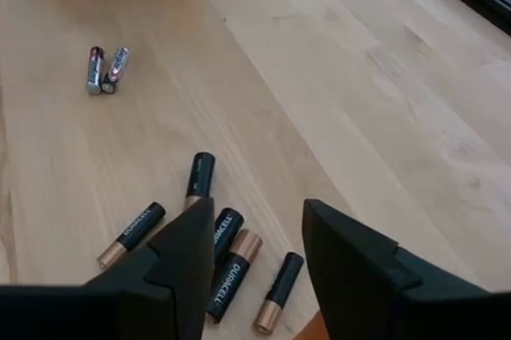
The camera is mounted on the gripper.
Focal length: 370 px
If a hook dragged the black-and-copper battery at column 149, row 217 horizontally until it lined up with the picture's centre, would it move left or right? Format: JSON
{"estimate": "right"}
Which way do you tap the dark-and-copper AA battery at column 248, row 242, right or left in this view, to open the gap between it and the black-and-copper battery at column 149, row 217? Format: JSON
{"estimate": "right"}
Which way, leftward or rightward in the camera's view, must the small battery at column 114, row 75 be slid to knock into the dark-and-copper AA battery at column 248, row 242? Format: JSON
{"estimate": "rightward"}
Which half of the photo could you skip when looking for the small battery at column 114, row 75, left or right? Format: JSON
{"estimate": "right"}
Discarding the one that sits higher in the picture, which of the black-and-copper battery at column 149, row 217 or the small battery at column 114, row 75 is kept? Format: JSON
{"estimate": "the black-and-copper battery"}
